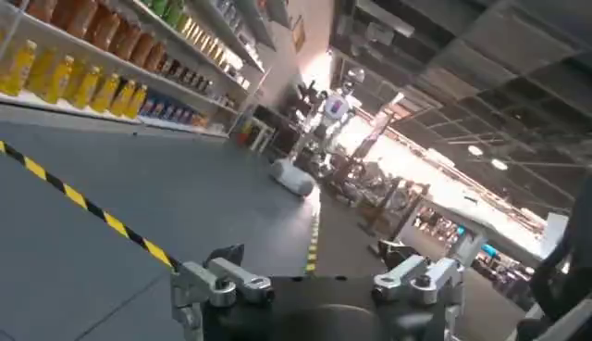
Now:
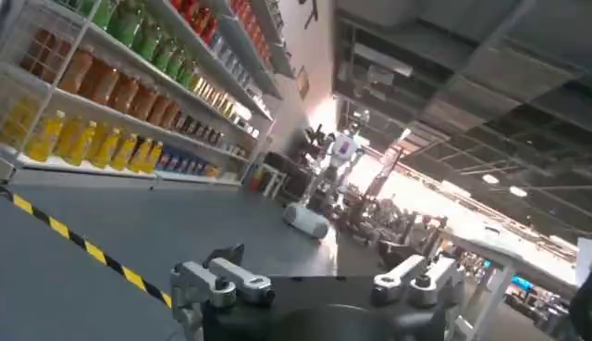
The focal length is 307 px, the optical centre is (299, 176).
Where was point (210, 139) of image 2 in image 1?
[198, 87]
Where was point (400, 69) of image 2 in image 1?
[401, 28]
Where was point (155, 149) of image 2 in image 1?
[139, 93]
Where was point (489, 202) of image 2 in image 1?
[471, 173]
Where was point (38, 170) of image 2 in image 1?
[8, 105]
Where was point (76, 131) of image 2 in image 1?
[50, 65]
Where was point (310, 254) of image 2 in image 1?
[294, 211]
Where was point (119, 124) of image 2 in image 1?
[99, 62]
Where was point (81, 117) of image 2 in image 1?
[56, 50]
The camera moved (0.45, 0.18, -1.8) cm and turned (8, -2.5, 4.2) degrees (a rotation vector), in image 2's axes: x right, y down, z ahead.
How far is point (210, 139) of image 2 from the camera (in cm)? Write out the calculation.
In image 1: (198, 87)
Lens distortion: small
With the camera's turn undone = (198, 87) rotated by (-8, 2.5, -4.2) degrees = (211, 140)
Shift in x = 211 - 210 = 1 px, too small to triangulate
Estimated depth ≈ 288.1 cm
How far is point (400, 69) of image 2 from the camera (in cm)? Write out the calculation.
In image 1: (401, 28)
Lens distortion: small
With the camera's turn undone = (401, 28) rotated by (-8, 2.5, -4.2) degrees = (401, 69)
Shift in x = 401 - 400 = 1 px, too small to triangulate
Estimated depth ≈ 507.2 cm
